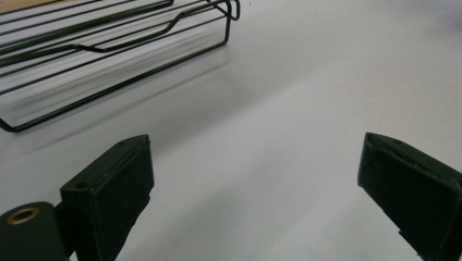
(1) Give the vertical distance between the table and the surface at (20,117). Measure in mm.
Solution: 0
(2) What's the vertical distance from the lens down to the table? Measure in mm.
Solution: 141
